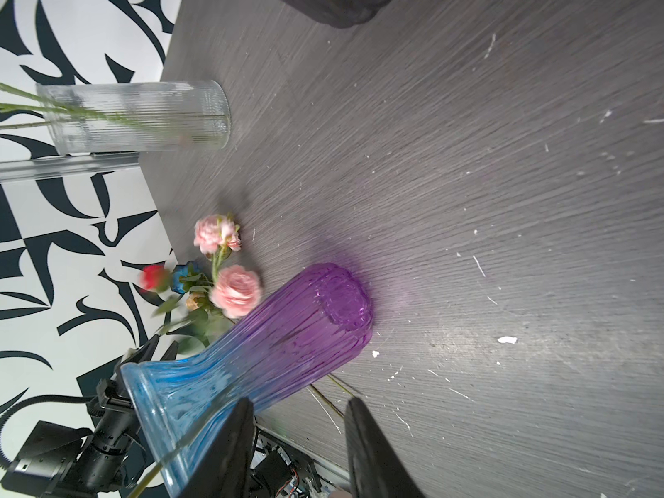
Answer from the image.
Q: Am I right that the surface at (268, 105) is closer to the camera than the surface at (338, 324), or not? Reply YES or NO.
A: NO.
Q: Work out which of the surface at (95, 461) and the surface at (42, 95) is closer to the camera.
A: Pretty sure it's the surface at (42, 95).
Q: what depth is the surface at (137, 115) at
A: Somewhere near 31.5 centimetres.
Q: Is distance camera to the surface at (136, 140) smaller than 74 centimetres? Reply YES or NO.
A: YES.
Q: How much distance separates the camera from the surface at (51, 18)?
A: The depth is 36.6 centimetres.
